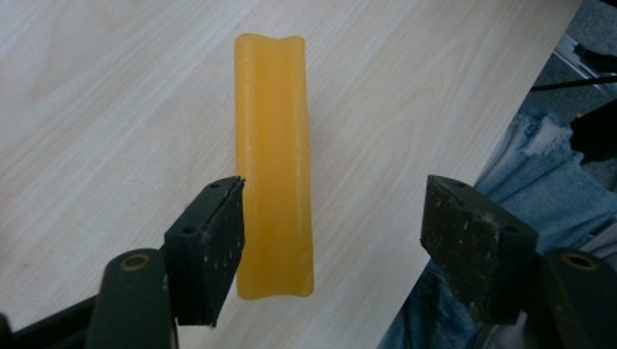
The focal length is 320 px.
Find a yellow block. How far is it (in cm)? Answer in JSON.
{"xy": [272, 144], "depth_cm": 12.5}
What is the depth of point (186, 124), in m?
0.188
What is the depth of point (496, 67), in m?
0.242
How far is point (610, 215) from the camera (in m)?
0.263
